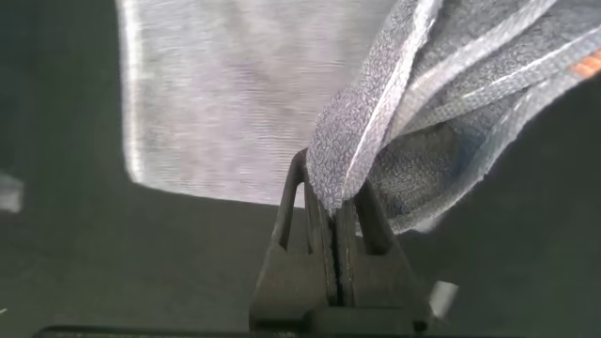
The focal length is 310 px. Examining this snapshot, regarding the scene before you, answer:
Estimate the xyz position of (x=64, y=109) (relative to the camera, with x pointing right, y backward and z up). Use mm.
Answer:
(-145, -186, 39)

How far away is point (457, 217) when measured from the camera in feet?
0.70

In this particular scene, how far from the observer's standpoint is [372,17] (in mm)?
172

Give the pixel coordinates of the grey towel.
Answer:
[377, 103]

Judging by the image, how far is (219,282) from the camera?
0.22 m

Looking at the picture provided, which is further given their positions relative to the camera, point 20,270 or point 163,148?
point 20,270

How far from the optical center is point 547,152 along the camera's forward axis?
0.666 feet

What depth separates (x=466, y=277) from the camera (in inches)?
8.95

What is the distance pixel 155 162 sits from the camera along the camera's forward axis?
0.19 metres

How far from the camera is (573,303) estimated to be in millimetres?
236

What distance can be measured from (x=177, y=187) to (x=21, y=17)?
0.13 metres

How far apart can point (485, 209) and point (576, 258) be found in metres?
0.09

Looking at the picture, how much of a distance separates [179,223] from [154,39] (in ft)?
0.38

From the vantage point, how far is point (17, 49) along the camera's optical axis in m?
0.18

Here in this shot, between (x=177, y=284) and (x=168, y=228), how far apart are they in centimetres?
4.5

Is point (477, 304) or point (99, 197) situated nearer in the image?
point (99, 197)

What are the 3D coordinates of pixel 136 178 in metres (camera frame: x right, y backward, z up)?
(-0.104, -0.195, -0.004)

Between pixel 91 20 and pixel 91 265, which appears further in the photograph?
pixel 91 265
